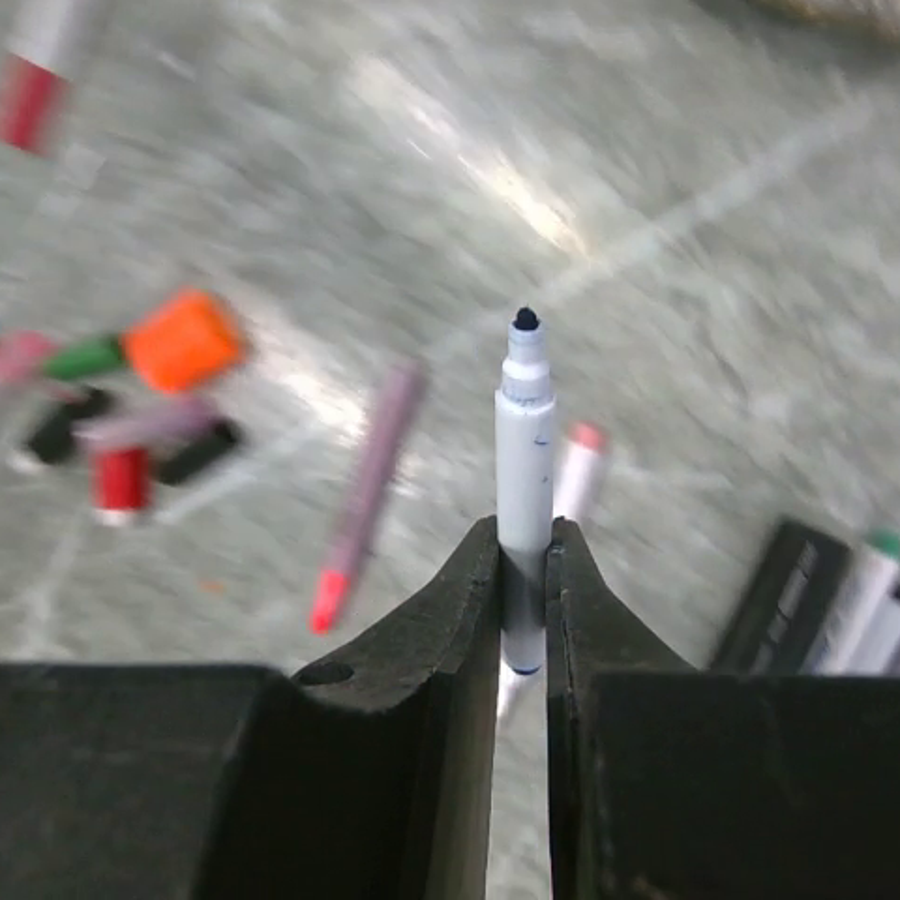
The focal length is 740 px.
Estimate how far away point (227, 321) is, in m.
0.269
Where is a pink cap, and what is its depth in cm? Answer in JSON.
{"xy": [585, 432], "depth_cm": 24.9}
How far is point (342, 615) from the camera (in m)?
0.269
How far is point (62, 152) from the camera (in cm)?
27.4
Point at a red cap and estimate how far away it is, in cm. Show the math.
Position in the image: (32, 92)
Edge pixels: (11, 144), (39, 68)
Span in pixels = √((39 - 11)² + (144 - 68)²) = 81 px
Actual span ≈ 3.0 cm
Depth = focal length × actual span / span in pixels = 740 × 3.0 / 81 = 27.4 cm
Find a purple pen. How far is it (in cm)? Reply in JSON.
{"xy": [182, 417], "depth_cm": 26.5}
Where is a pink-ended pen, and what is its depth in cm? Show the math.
Position in the image: (402, 392)
Edge pixels: (317, 632), (413, 360)
Span in pixels = √((413 - 317)² + (632 - 360)²) = 288 px
Actual span ≈ 10.5 cm
Depth = focal length × actual span / span in pixels = 740 × 10.5 / 288 = 27.0 cm
